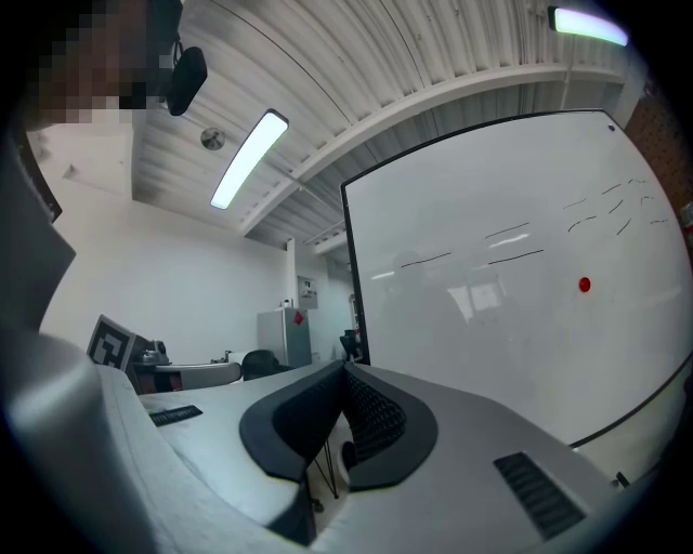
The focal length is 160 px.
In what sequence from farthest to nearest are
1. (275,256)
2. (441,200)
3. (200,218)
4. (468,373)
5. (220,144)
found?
(275,256) > (200,218) > (220,144) > (441,200) > (468,373)

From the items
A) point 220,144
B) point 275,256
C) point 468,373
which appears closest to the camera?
point 468,373

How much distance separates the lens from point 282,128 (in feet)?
3.32

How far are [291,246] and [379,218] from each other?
3.29 metres

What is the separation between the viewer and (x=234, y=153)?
1.47 m

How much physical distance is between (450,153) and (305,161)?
6.309 feet

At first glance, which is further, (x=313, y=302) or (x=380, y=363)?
(x=313, y=302)

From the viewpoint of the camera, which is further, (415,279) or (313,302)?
(313,302)

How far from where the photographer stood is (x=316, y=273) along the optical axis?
12.586ft

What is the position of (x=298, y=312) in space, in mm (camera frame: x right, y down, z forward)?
(-717, 572, 2492)

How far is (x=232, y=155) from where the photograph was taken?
4.876 feet

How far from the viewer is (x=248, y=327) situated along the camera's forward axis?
2.46 m

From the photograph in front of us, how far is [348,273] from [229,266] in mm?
3327

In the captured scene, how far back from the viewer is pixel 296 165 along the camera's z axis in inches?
73.44

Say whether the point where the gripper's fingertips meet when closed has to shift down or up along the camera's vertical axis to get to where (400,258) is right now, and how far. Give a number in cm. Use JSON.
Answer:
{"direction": "up", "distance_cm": 10.4}

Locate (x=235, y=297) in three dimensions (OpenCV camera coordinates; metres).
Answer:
(-1.806, 0.355, 2.436)

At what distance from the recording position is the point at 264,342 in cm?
234.0

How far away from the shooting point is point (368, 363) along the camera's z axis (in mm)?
443

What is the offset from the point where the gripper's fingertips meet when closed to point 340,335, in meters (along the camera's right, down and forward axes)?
(-0.077, 1.416, 3.751)

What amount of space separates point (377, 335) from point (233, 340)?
266.5 centimetres

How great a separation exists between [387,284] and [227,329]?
271.2cm

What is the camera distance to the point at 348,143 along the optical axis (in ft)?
4.85

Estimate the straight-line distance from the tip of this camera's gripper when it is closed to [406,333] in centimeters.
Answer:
36.4

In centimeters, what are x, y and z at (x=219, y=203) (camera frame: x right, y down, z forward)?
(-150.2, -86.7, 160.4)

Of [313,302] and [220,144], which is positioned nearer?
[220,144]

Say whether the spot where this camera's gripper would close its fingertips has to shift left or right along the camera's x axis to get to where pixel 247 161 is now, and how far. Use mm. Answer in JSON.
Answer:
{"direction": "left", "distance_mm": 899}

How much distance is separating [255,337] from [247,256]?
1461mm
